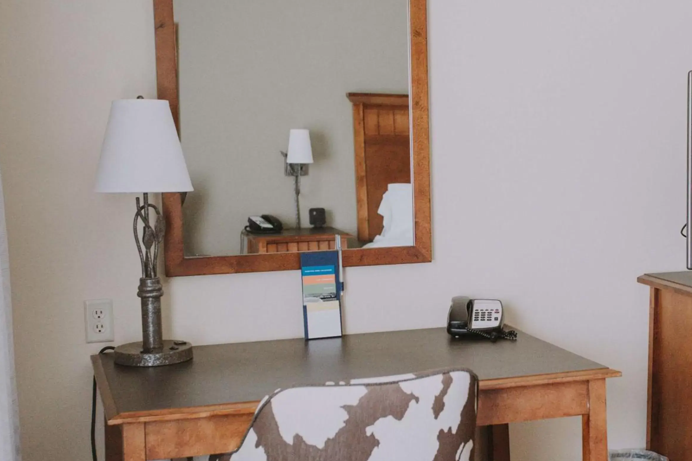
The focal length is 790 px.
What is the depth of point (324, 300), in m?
2.084
